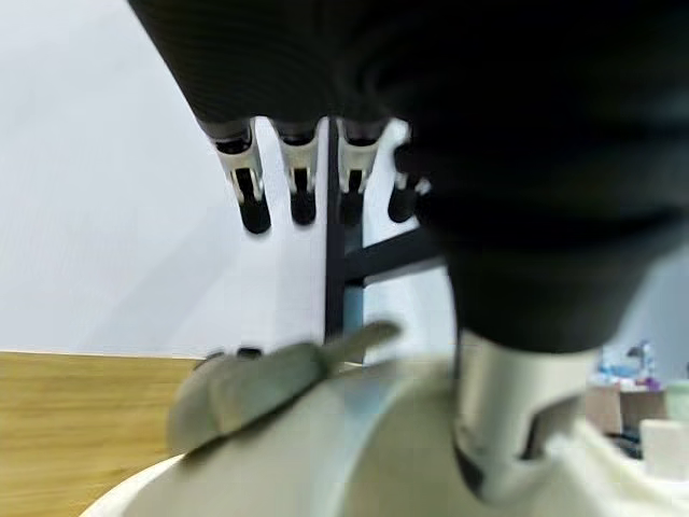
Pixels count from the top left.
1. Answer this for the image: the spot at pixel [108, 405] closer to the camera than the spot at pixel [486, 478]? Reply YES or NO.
NO.
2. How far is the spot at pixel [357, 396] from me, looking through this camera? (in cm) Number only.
8
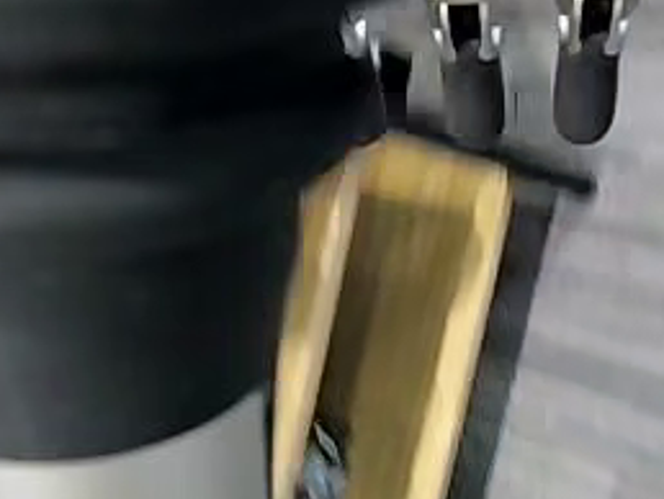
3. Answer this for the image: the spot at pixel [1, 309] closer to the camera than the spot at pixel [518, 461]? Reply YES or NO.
YES.
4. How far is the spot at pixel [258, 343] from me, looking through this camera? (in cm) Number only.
7
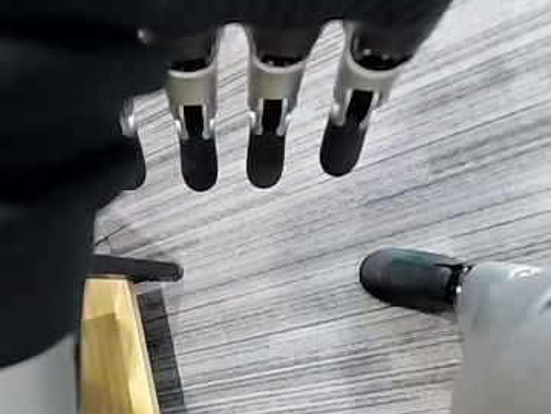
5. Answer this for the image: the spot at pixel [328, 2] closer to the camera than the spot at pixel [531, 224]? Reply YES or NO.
YES.
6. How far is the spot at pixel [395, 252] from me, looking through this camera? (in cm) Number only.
60
